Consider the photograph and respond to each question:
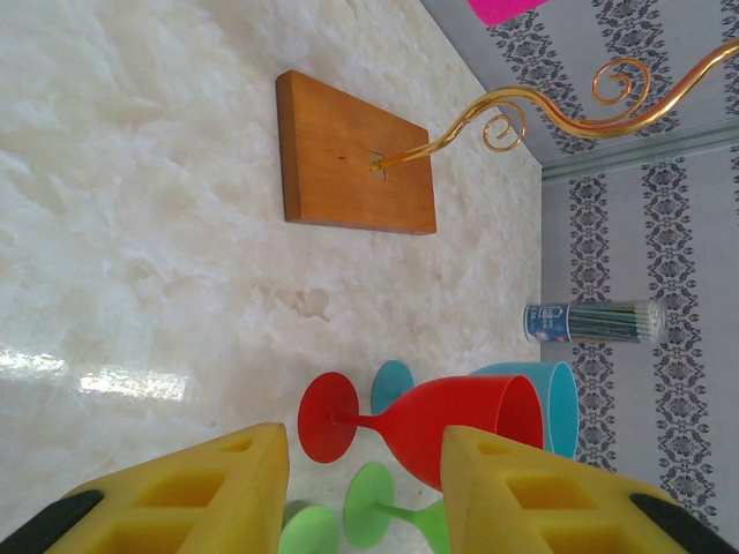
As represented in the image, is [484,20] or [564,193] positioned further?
[564,193]

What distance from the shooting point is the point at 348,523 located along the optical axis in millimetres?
392

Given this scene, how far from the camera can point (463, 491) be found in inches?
2.99

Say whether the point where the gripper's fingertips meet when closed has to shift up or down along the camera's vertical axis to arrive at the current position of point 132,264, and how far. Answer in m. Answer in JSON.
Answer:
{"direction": "up", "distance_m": 0.044}

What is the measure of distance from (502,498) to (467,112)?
0.361 metres

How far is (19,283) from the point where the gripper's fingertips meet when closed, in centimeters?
21.8

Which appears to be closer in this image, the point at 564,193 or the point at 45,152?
the point at 45,152

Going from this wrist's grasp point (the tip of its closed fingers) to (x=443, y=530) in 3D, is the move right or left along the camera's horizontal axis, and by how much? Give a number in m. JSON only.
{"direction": "right", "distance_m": 0.062}

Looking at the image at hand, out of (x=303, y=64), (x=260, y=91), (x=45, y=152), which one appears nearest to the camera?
(x=45, y=152)

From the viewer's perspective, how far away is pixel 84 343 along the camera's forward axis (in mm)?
245

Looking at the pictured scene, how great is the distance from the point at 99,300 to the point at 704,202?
3.065 ft

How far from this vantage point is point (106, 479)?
0.068 m

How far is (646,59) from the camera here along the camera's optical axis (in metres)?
0.679

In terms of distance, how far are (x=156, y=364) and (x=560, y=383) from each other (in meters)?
0.316

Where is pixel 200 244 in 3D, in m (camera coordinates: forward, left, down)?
(0.305, 0.109, -0.025)

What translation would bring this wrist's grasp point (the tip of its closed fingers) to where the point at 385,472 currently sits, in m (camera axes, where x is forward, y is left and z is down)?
(0.345, -0.022, 0.152)

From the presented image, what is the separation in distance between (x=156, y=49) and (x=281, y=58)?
114 millimetres

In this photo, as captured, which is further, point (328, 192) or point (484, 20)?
point (328, 192)

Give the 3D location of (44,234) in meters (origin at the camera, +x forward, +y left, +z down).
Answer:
(0.234, 0.165, -0.024)

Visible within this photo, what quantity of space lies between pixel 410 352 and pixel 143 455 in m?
0.292

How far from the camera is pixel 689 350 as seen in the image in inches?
29.43

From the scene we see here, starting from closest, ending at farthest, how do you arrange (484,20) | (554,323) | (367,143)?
(484,20) → (367,143) → (554,323)

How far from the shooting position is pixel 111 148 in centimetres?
26.4

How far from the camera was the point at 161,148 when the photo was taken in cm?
28.8

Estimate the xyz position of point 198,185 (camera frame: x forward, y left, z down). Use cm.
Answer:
(30.7, 11.1, -6.5)

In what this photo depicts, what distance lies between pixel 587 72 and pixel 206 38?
0.632m

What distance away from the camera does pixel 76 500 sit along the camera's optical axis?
0.202 ft
